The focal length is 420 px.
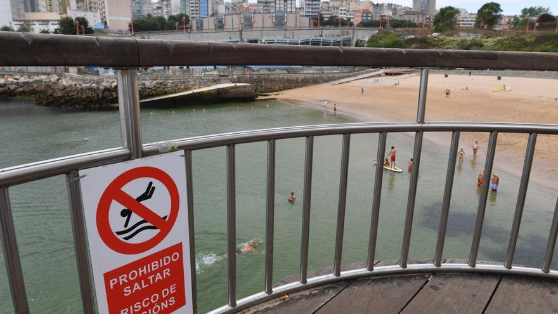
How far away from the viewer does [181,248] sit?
1.48 m

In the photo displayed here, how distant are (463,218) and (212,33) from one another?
66.9 meters

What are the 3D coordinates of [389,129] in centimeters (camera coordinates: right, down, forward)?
(50, -12, 190)

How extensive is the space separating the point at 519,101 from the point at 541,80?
14.5 metres

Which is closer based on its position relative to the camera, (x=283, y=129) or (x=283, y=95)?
(x=283, y=129)

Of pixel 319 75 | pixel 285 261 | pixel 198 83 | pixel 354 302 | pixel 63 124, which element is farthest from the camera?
pixel 319 75

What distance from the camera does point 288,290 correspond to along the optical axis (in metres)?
1.95

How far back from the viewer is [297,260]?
29.7 feet

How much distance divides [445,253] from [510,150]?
15360 mm

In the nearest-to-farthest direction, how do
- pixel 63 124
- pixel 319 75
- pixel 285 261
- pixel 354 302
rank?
pixel 354 302 → pixel 285 261 → pixel 63 124 → pixel 319 75

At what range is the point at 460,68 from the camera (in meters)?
1.85

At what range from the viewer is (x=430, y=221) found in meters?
10.7

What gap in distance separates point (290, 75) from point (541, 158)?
107ft

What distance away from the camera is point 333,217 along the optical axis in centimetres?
1138

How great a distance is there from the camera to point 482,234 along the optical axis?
1020cm

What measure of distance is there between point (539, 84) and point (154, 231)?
47.2 meters

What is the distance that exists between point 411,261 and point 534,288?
1.97 ft

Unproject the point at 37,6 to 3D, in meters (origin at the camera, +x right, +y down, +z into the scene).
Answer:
(-22.04, -13.69, 38.16)

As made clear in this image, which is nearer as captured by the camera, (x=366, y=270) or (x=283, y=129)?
(x=283, y=129)

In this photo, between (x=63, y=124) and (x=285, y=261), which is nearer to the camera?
(x=285, y=261)

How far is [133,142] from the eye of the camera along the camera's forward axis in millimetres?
1251

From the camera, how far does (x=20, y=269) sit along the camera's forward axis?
1139 millimetres

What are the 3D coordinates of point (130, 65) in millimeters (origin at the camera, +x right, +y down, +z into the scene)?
(-404, -249, 1144)
